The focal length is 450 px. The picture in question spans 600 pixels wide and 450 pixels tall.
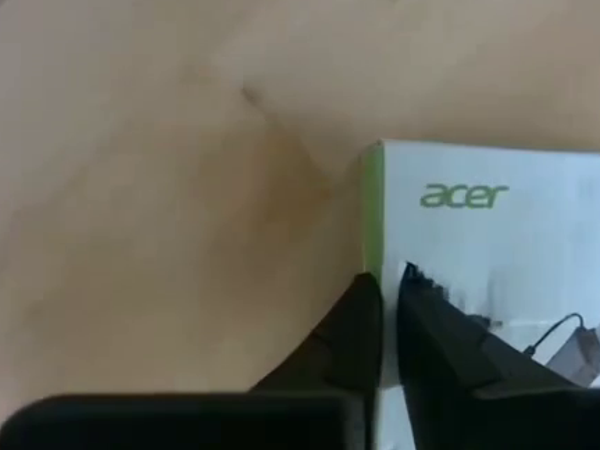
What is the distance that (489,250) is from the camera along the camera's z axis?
0.333 ft

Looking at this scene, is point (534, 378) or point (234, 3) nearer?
point (534, 378)

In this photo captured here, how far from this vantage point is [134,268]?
101 millimetres

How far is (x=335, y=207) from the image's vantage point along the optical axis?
10.5cm

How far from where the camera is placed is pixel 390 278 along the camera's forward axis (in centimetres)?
9.9

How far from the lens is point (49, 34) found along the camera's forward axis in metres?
0.096

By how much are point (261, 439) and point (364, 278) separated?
0.222 feet

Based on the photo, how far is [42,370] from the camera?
0.330 ft

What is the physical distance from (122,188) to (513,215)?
0.087 meters

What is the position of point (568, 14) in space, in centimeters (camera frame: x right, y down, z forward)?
(6.8, -5.4, 10.8)

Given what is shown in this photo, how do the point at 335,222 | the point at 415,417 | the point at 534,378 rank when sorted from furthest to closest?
1. the point at 335,222
2. the point at 415,417
3. the point at 534,378

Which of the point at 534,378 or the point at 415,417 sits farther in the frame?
the point at 415,417

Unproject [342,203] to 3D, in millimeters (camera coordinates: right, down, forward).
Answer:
(10, -5, 105)

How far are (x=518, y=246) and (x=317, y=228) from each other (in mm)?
48

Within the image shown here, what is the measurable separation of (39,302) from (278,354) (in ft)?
0.167

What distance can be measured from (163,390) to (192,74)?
6.9cm

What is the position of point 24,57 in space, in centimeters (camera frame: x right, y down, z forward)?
(-5.4, -3.3, 9.6)

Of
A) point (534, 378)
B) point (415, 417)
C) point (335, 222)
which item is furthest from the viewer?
point (335, 222)

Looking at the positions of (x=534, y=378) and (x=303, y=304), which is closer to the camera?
(x=534, y=378)

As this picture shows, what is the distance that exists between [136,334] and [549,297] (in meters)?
0.096

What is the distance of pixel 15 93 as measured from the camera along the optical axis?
0.317ft

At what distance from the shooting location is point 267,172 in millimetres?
103

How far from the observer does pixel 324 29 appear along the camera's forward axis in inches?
4.01
